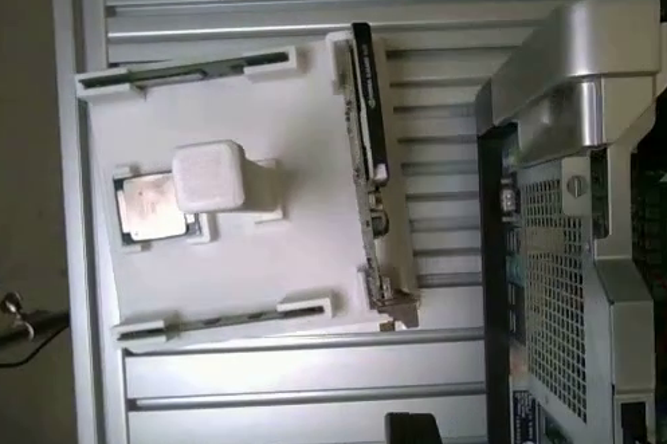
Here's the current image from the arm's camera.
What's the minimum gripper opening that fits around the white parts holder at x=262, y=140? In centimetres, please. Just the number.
21.6
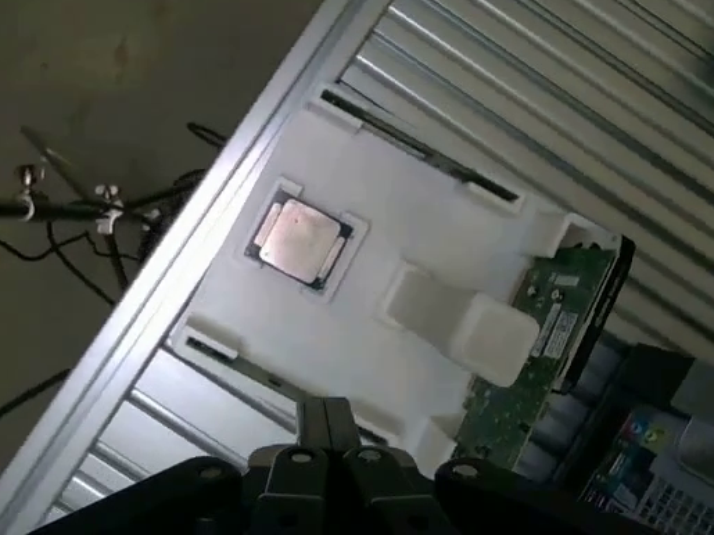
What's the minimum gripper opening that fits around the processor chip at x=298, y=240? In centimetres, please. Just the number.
5.0
